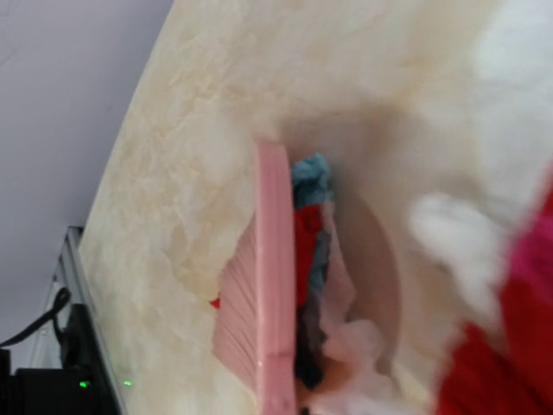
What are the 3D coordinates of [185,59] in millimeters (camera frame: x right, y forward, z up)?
(-66, 324, 113)

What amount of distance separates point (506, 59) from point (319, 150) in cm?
8.8

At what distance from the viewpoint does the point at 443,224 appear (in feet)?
0.41

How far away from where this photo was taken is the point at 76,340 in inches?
14.56

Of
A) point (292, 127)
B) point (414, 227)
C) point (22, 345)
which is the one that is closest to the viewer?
point (414, 227)

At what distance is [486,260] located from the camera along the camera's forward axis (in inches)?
4.52

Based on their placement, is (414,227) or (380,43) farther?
(380,43)

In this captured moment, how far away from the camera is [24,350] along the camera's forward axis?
544 millimetres

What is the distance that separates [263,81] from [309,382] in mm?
158

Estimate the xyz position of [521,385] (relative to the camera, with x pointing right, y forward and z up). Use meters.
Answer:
(0.064, 0.099, -0.045)

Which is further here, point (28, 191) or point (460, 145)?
point (28, 191)

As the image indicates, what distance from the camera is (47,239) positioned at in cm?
49.1

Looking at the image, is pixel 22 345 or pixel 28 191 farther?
pixel 22 345

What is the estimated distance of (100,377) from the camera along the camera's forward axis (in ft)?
1.08

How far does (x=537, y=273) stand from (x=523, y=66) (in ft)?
0.24

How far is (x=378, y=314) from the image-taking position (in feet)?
0.51

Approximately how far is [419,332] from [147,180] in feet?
0.82

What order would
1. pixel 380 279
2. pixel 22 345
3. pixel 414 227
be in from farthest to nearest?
1. pixel 22 345
2. pixel 380 279
3. pixel 414 227

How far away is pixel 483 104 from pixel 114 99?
1.296 feet

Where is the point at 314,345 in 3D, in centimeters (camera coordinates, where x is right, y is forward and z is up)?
(1.6, 16.3, -5.2)

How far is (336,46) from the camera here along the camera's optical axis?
0.20 meters

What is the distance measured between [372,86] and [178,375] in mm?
196

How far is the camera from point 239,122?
0.815ft
